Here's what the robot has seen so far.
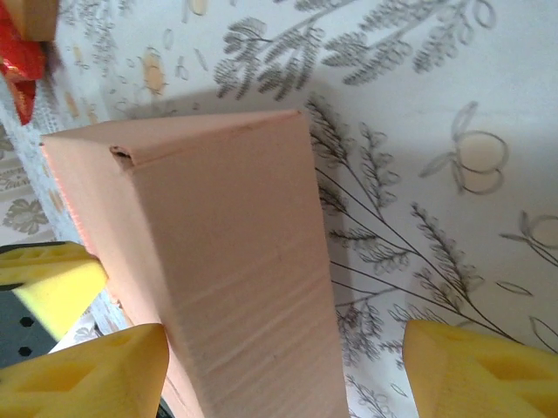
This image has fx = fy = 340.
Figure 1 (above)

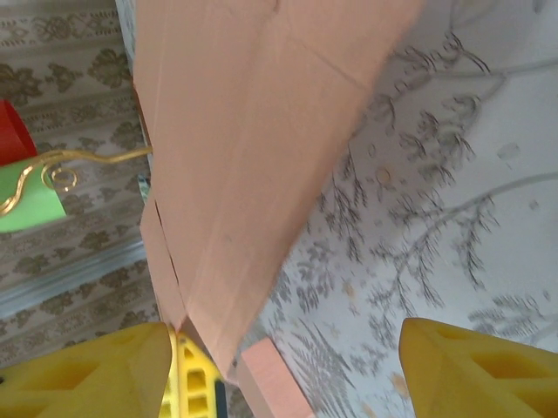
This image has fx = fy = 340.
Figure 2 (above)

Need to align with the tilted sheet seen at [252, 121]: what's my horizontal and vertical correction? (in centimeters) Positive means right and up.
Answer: -1.0, +5.2
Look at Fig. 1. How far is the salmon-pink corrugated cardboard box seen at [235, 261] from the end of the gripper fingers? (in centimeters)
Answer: 2.9
